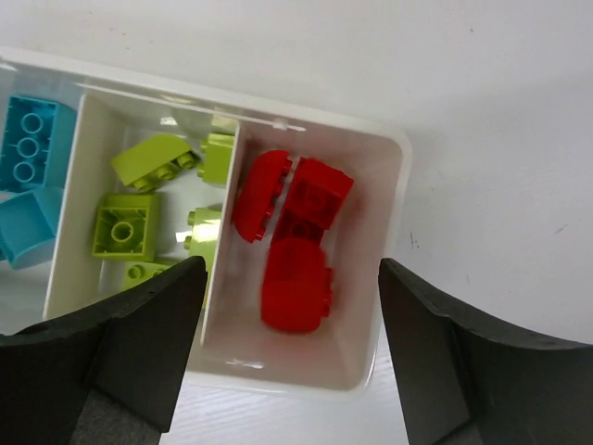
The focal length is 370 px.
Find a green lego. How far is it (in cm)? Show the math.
Position in the image: (126, 226)
Edges: (97, 223), (156, 229)
Apparent size = √((156 − 97)² + (229 − 223)²) = 59 px
Physical size ≈ 3.5 cm
Distance from the camera = focal length × physical size ÷ apparent size = 370 × 3.5 ÷ 59 = 21.9 cm
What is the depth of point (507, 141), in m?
0.283
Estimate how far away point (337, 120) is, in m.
0.178
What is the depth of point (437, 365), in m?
0.084
